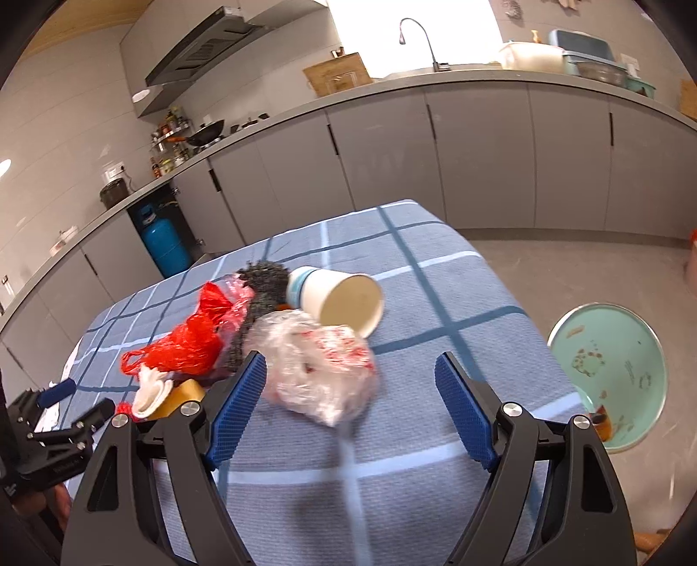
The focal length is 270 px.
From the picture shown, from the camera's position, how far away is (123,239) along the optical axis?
46.88 inches

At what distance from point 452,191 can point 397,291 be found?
939 mm

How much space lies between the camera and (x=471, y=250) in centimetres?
30.3

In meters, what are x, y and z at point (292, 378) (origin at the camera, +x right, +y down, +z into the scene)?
(-0.035, 0.057, 0.158)

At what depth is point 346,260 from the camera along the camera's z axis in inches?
14.07

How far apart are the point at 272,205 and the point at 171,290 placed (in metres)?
1.027

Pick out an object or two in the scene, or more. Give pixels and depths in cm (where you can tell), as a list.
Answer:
- pale green bin (610, 370)
- tipped paper cup (344, 301): 22.6 cm
- crumpled clear bag (323, 366)
- blue gas bottle (164, 240): 155.2 cm

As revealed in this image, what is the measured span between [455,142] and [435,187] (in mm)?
222

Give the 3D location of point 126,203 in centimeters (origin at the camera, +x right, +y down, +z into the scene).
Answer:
(-136.7, -50.9, 117.1)

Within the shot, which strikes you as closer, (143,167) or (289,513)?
(289,513)

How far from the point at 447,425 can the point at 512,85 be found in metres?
1.114

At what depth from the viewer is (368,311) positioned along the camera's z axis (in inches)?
9.61

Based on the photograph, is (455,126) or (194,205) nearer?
(455,126)

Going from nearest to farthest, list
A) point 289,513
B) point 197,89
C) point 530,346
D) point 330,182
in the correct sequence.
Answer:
point 289,513 < point 530,346 < point 330,182 < point 197,89

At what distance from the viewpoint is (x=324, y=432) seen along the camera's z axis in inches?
6.92

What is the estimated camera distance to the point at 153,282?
55.84 inches

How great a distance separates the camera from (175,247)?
5.417ft

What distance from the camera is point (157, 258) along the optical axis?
1539 mm
